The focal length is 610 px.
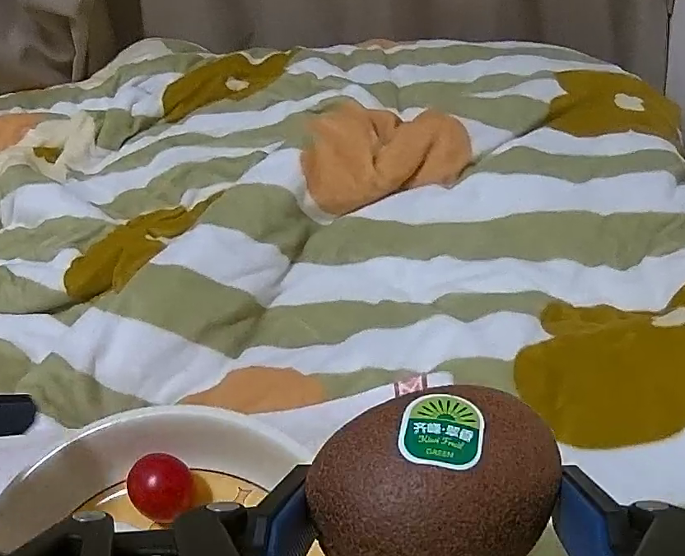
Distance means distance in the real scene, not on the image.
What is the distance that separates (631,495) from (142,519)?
0.292 meters

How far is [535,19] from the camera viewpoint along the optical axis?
1190mm

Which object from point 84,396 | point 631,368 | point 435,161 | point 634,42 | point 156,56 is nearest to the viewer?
point 631,368

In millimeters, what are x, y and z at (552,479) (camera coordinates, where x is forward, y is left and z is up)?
(118, -43, -42)

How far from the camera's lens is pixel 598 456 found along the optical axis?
36.9 cm

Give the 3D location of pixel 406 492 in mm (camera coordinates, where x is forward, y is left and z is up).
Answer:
(110, -11, -40)

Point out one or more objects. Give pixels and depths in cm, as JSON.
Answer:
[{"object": "kiwi", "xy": [432, 508], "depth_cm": 10.8}]

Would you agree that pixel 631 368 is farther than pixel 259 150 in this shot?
No

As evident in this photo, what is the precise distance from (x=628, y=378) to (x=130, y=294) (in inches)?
18.56

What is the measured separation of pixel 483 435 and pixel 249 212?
59.6 centimetres

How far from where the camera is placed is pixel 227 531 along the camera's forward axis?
96 mm

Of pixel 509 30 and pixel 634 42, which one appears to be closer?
pixel 634 42

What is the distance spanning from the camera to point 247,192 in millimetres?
708

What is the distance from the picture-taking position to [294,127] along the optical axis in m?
0.866

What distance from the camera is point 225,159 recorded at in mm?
843

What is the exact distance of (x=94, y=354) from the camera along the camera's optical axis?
22.37 inches

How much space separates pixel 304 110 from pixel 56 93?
24.54 inches

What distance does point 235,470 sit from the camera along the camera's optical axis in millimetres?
270
